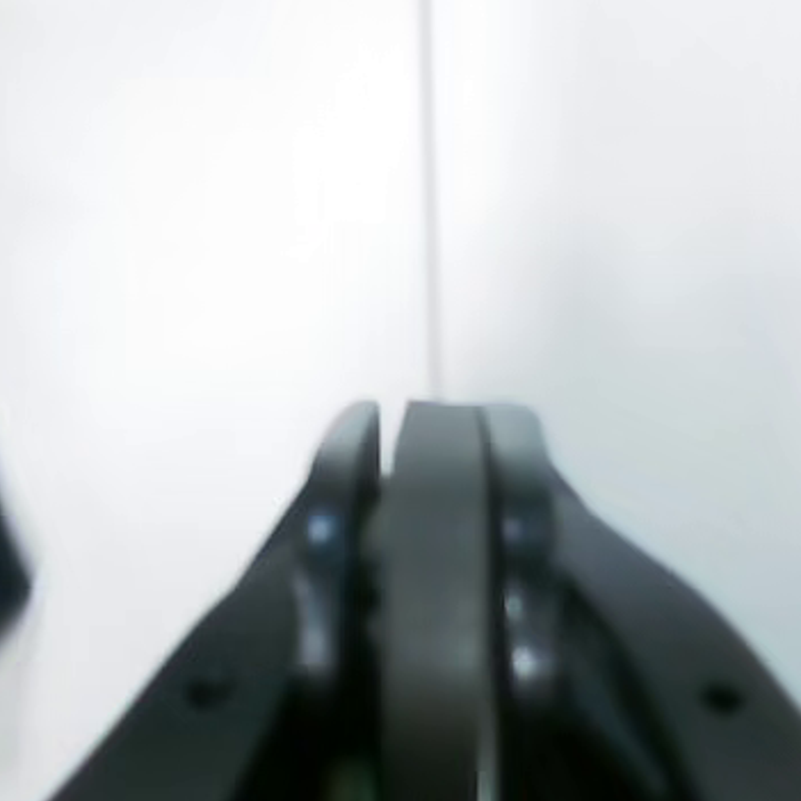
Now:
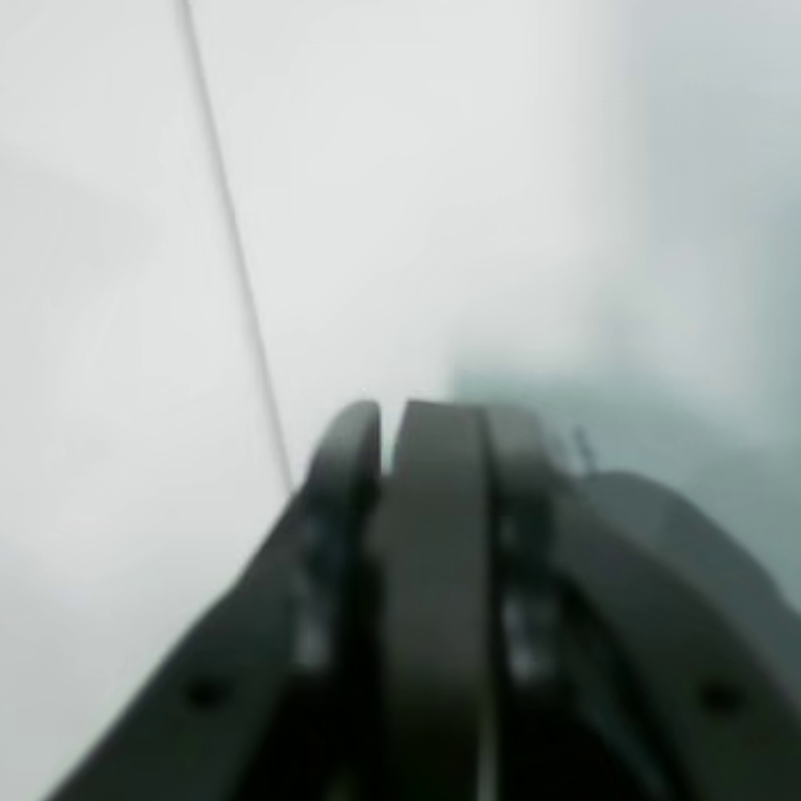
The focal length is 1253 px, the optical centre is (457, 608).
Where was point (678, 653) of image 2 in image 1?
on the gripper
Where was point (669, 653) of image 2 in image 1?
on the gripper
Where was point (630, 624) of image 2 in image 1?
on the gripper
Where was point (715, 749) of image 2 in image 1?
on the gripper
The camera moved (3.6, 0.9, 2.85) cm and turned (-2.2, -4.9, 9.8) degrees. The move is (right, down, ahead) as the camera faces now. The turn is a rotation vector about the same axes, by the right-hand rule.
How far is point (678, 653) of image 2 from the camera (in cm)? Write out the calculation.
In image 1: it moves with the camera, so can't triangulate
Depth by eye ≈ 8.7 cm
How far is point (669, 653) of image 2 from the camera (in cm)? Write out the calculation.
In image 1: it moves with the camera, so can't triangulate
Depth by eye ≈ 8.7 cm
